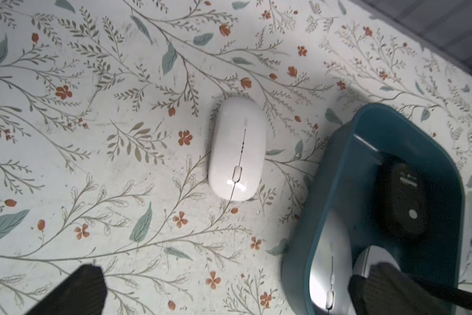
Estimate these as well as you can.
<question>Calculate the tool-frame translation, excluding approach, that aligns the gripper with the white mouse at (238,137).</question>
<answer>right: 0.8 centimetres, down: 6.1 centimetres</answer>
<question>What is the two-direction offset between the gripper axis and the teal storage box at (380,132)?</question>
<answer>right: 19.0 centimetres, down: 8.8 centimetres</answer>
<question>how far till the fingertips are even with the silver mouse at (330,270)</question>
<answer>roughly 12.5 centimetres</answer>
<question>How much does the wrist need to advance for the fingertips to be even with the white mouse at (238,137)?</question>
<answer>roughly 19.2 centimetres</answer>
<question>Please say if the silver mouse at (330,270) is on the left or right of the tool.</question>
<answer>right</answer>
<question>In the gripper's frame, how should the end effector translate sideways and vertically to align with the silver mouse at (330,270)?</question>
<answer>right: 9.9 centimetres, down: 16.7 centimetres</answer>
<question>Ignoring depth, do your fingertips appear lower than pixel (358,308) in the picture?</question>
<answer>no</answer>
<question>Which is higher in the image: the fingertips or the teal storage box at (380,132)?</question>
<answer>the teal storage box at (380,132)</answer>
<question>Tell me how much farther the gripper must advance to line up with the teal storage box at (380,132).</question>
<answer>roughly 24.9 centimetres</answer>
